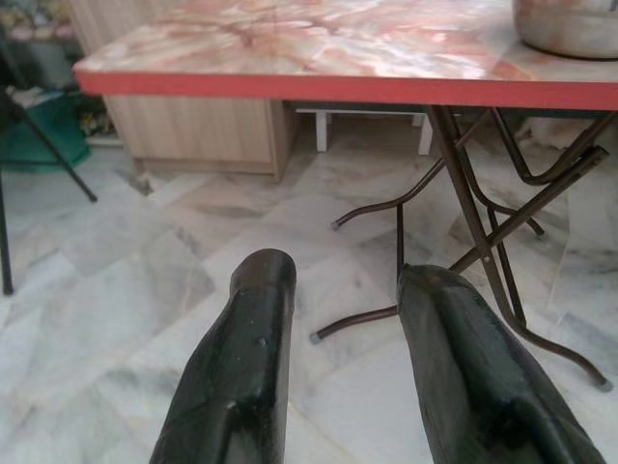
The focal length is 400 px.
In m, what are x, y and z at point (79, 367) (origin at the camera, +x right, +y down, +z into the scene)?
(-0.553, 0.323, 0.916)

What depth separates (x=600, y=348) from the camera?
92.8 centimetres

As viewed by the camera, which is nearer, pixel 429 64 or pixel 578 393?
pixel 429 64

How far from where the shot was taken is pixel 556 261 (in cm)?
116.2

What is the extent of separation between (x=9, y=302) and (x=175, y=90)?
110.0 cm

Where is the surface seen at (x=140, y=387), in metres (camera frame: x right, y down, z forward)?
(-0.391, 0.352, 0.878)

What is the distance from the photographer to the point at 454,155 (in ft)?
1.959

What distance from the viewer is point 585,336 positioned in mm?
955

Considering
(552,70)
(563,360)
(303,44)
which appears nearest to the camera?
(552,70)

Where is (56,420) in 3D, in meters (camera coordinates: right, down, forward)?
(-0.548, 0.402, 0.826)

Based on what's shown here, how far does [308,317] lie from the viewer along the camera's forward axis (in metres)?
1.016

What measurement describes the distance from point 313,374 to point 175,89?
0.734 m

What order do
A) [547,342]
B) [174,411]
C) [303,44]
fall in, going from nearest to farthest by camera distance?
[174,411] → [303,44] → [547,342]

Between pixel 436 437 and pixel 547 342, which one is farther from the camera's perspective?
pixel 547 342

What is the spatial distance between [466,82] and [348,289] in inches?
33.15

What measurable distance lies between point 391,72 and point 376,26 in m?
0.143

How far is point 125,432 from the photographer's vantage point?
2.643ft

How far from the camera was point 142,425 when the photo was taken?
2.673 feet

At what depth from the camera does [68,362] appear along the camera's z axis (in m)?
0.926

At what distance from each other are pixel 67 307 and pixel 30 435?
0.341 meters

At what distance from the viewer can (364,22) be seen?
0.420 meters

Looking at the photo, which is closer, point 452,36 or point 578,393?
point 452,36

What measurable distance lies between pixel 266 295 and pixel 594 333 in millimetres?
1158
